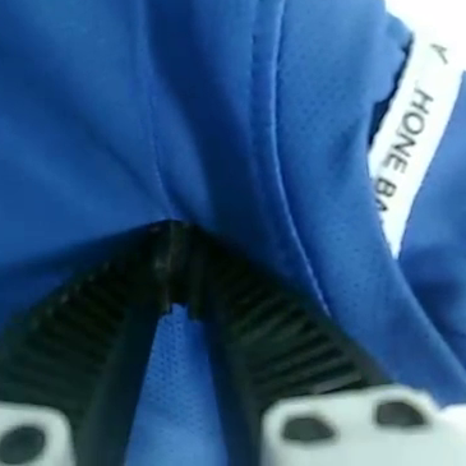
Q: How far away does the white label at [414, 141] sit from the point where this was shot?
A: 113 millimeters.
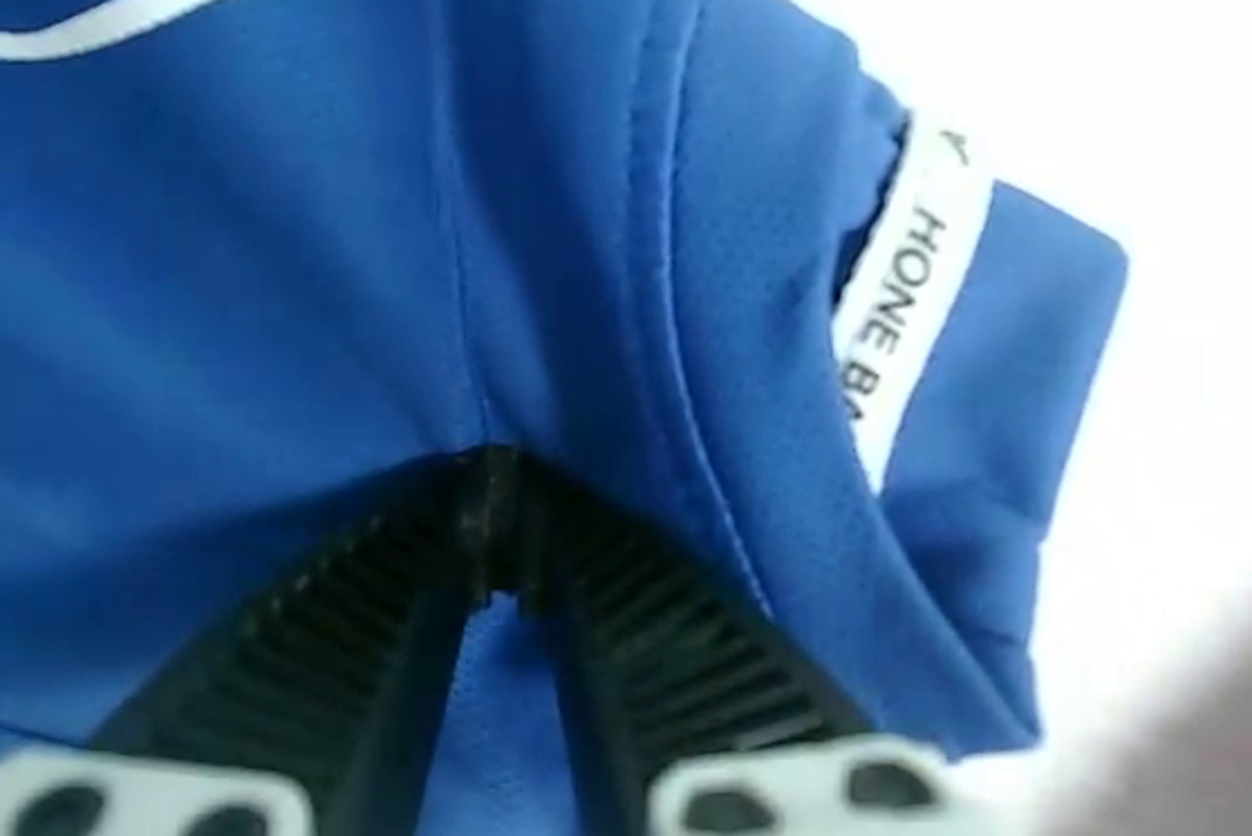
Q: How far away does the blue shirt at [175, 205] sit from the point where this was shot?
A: 115 millimeters.
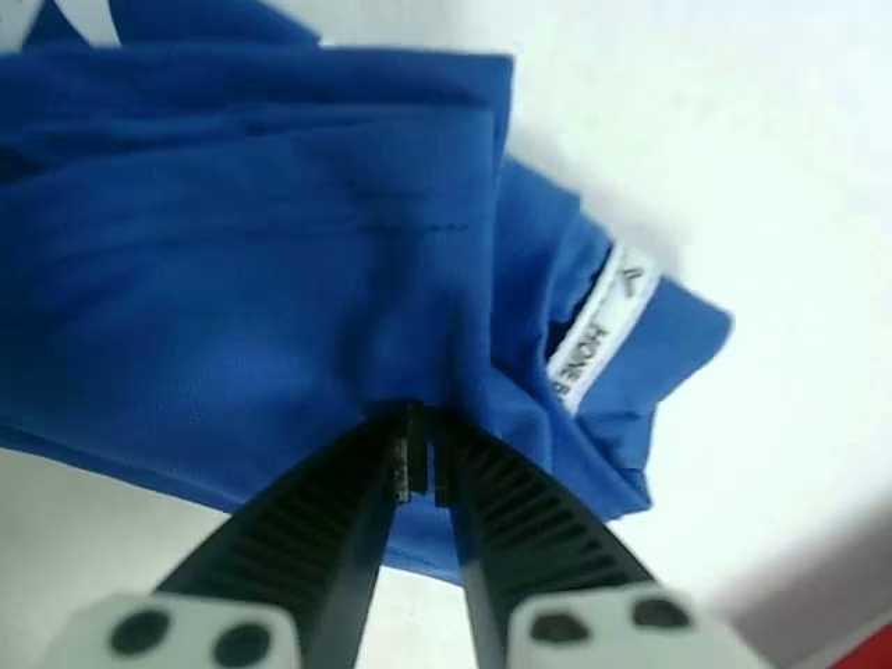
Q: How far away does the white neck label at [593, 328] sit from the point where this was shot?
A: 126 millimeters.
